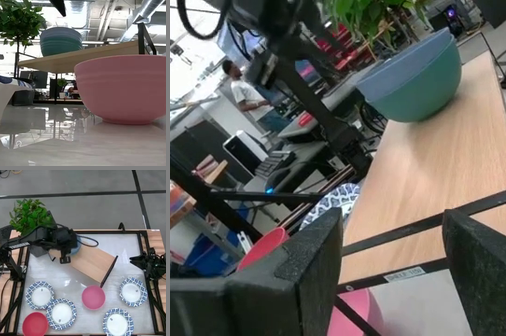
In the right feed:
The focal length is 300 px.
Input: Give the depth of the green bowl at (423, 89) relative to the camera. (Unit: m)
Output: 0.433
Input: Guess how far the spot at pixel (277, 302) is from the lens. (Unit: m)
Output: 0.052
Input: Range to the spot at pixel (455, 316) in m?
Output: 0.365
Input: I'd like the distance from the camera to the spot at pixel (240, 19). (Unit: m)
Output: 0.420
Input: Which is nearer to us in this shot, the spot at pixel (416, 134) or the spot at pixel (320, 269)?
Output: spot at pixel (320, 269)
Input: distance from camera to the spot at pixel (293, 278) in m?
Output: 0.062
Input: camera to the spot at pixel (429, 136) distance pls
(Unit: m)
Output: 0.416
